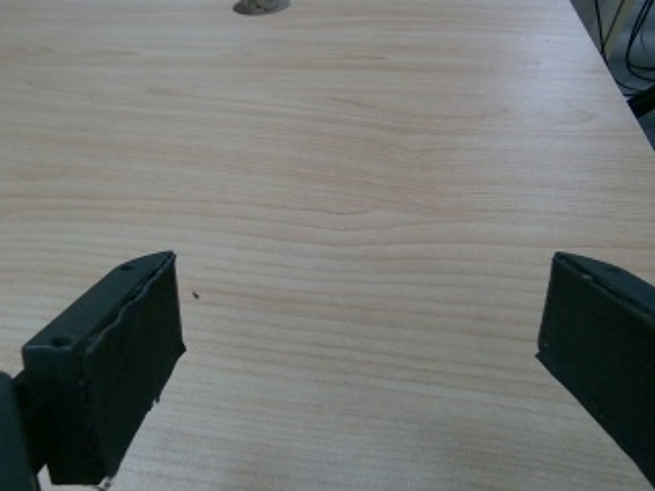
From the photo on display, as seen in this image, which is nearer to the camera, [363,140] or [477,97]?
[363,140]

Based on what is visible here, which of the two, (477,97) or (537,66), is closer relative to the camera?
(477,97)

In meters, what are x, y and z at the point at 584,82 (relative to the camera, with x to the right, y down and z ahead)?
(0.147, -0.093, 0.256)

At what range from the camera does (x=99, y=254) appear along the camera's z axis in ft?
0.578

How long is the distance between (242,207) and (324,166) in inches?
1.77

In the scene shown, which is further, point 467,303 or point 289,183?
point 289,183

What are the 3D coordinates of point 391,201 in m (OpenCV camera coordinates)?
(0.028, -0.019, 0.191)

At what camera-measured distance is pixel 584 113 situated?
234mm

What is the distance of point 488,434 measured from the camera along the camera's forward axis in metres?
0.122

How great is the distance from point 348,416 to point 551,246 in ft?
0.333

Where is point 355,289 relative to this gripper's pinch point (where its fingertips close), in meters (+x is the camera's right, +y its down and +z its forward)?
(0.003, 0.009, 0.046)

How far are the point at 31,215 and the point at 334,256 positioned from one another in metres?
0.137

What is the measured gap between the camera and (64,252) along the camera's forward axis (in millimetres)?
178

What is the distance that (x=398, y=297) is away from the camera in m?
0.156

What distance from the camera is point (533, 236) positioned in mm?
174

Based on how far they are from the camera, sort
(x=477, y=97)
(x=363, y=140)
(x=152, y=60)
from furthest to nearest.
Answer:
(x=152, y=60) → (x=477, y=97) → (x=363, y=140)

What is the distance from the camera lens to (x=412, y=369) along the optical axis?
137mm

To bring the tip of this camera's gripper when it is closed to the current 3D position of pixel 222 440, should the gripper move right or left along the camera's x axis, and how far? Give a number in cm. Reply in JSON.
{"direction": "left", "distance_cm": 3.7}

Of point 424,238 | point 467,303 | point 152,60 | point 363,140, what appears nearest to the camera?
point 467,303

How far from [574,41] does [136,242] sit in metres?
0.299

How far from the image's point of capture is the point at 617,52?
1.370m

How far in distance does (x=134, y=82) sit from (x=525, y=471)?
0.291m

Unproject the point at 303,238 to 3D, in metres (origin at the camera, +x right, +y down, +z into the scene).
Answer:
(-0.009, -0.003, 0.178)

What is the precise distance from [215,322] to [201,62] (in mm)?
215

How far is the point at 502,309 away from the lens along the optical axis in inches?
5.92

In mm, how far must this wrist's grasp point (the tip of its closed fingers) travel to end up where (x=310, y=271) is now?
55

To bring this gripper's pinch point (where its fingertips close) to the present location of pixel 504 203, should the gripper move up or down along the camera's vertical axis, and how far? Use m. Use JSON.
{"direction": "up", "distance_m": 0.024}
